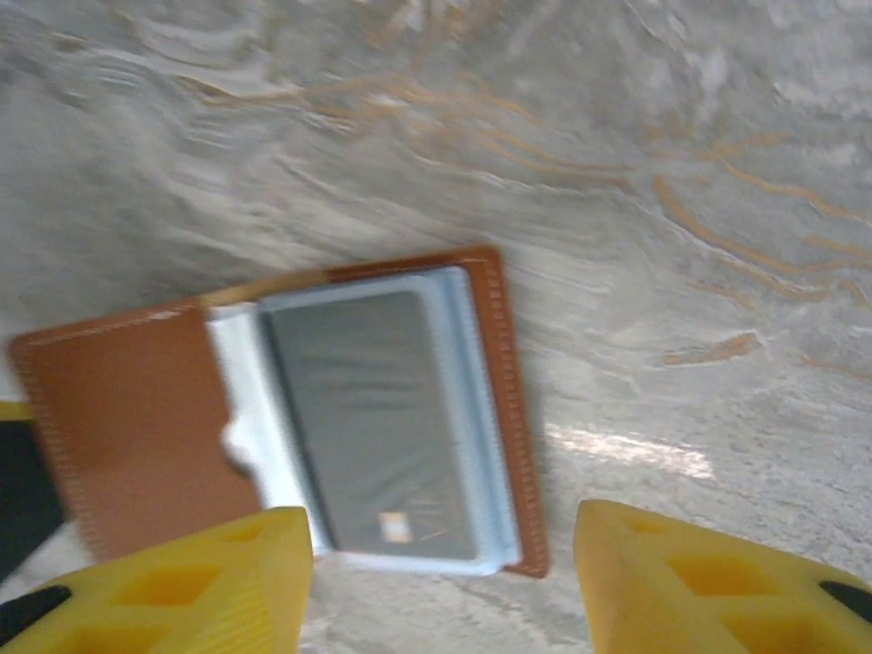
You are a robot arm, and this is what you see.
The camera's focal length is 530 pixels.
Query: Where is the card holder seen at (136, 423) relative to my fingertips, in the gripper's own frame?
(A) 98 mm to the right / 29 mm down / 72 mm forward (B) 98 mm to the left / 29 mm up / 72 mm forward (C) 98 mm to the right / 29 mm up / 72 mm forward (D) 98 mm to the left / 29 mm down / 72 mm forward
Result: (D) 98 mm to the left / 29 mm down / 72 mm forward
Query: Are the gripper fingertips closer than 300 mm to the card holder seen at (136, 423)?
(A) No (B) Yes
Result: (B) Yes
